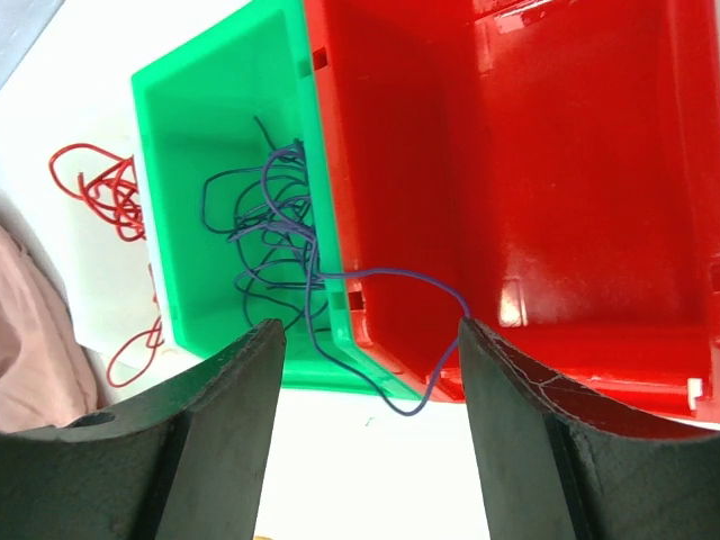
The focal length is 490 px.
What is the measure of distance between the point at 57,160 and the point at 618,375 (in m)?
0.341

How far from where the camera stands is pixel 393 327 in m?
0.187

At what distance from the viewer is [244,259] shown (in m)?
0.282

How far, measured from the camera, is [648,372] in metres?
0.158

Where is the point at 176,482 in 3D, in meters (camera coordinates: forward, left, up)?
(0.070, 0.026, -0.030)

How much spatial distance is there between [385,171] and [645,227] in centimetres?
10.5

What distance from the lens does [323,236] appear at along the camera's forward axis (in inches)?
7.34

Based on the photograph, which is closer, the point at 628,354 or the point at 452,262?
the point at 628,354

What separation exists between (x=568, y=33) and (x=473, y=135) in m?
0.055

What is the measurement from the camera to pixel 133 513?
61 millimetres

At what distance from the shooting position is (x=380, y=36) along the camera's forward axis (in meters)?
0.194

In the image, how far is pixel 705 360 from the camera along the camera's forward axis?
0.154 m

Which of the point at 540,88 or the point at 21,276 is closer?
the point at 540,88

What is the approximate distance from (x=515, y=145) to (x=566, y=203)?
34 millimetres

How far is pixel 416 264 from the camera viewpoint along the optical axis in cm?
20.3

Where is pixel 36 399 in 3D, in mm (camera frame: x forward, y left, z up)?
(556, 366, -147)

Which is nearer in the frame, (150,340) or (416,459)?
(416,459)

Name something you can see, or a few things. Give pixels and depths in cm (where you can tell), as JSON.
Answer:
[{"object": "dark blue cable", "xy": [385, 271]}, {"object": "green bin", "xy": [191, 113], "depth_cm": 25.8}, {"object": "red bin", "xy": [574, 169], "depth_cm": 20.1}]
